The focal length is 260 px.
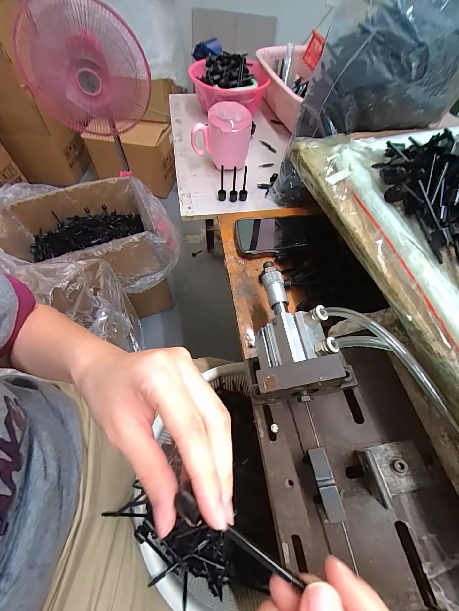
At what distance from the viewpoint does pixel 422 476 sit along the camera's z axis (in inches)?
8.31

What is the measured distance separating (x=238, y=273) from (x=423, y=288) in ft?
0.790

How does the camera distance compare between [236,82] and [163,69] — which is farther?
[163,69]

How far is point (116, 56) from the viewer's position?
76.3cm

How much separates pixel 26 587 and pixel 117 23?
110.3cm

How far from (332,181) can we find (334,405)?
24.1cm

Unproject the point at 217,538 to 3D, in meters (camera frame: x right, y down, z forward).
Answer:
(-0.017, 0.344, 0.379)

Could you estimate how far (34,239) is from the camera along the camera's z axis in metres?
0.941

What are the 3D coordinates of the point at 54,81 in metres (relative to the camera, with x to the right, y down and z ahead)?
(-0.519, -0.665, 0.763)

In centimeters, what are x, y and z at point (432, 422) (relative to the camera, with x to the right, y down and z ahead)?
(19.1, 11.0, 24.2)

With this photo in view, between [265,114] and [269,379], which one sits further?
[265,114]

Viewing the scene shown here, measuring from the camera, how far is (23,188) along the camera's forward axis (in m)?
0.877

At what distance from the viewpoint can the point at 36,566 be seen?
0.797ft

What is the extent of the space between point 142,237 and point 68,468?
2.118ft

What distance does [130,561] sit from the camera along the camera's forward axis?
0.343m

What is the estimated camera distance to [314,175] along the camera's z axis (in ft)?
0.971

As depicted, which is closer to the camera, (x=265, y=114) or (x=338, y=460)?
(x=338, y=460)

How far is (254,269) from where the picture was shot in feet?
1.307

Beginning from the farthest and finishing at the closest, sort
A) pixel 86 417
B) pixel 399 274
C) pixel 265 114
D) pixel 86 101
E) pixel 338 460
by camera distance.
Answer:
pixel 86 101 → pixel 265 114 → pixel 86 417 → pixel 338 460 → pixel 399 274

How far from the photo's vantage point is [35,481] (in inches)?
9.76

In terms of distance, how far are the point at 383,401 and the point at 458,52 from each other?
0.393 meters

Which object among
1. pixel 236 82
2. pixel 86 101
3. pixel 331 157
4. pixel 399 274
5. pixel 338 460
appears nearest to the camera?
pixel 399 274

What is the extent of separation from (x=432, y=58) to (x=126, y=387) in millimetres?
446
